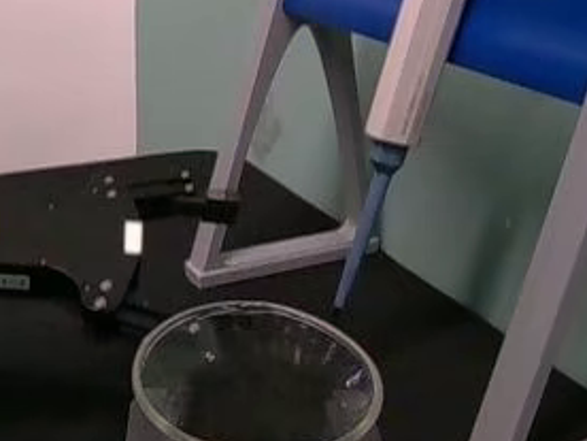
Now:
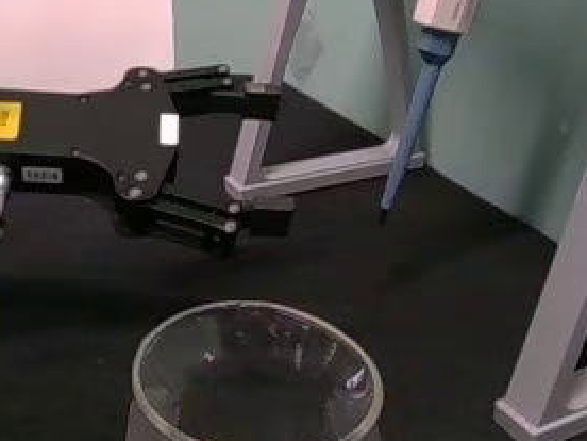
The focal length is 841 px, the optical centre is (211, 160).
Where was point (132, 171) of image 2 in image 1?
[97, 281]
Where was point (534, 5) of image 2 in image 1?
[480, 107]
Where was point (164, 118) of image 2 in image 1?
[129, 225]
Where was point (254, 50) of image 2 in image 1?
[216, 133]
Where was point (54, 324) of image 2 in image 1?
[16, 418]
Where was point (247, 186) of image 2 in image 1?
[207, 272]
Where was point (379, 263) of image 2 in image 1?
hidden
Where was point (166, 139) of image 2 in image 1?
[130, 248]
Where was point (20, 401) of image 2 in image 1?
out of view
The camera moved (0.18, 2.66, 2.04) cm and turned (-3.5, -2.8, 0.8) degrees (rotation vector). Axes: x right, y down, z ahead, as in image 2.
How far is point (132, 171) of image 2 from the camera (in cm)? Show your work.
Same point in image 1: (97, 281)
Lens distortion: small
With the camera's turn undone = (97, 281) rotated by (3.5, 2.8, -0.8) degrees = (141, 230)
Shift in y = 230 - 171 = 59 px
Pixels from centre = 230 - 160 = 70 px
Depth = (focal length * move down - pixels from centre * move ahead) / shift = (841 * 2.66 - 70 * 2.04) / 59 = (2237.06 - 142.8) / 59 = 2094.26 / 59 = 35.5 cm
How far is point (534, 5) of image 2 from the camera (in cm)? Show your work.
Same point in image 1: (480, 107)
Lens distortion: small
With the camera's turn undone = (480, 107) rotated by (3.5, 2.8, -0.8) degrees = (527, 50)
Shift in y = 50 - 5 = 45 px
Pixels from centre = 50 - 160 = -110 px
Depth = (focal length * move down - pixels from centre * move ahead) / shift = (841 * 2.66 - (-110) * 2.04) / 45 = (2237.06 - (-224.4)) / 45 = 2461.46 / 45 = 54.7 cm
